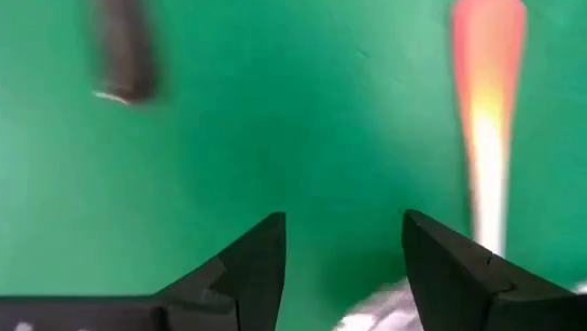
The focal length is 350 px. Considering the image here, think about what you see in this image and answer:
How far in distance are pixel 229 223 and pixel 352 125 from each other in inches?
2.19

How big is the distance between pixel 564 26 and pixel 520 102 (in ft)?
0.086

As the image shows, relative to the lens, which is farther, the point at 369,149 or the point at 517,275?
the point at 369,149

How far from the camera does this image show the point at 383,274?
0.415ft

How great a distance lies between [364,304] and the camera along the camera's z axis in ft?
0.424

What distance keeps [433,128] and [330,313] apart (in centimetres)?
7.7

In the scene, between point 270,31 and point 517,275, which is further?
point 270,31

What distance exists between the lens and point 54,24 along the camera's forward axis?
0.117m

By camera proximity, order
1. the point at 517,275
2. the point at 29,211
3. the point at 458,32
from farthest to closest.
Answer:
the point at 29,211 → the point at 458,32 → the point at 517,275

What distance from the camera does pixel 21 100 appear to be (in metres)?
0.123

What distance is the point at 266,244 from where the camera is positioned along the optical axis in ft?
0.261

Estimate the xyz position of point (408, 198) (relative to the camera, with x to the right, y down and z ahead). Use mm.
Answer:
(40, 12, 121)

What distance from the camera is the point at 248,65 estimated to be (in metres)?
0.116

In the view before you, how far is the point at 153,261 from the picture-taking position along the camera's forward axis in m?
0.132

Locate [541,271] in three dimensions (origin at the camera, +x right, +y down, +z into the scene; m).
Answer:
(0.090, 0.038, 0.122)

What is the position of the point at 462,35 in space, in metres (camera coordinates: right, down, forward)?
(0.054, -0.041, 0.109)

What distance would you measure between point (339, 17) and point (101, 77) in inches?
3.21

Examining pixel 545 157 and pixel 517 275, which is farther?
pixel 545 157

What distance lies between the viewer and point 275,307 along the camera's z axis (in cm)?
8.4

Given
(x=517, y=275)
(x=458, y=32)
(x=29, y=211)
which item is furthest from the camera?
(x=29, y=211)

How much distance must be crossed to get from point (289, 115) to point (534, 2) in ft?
0.279

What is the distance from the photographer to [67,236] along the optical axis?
13.2 centimetres

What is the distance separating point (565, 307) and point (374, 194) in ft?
0.257
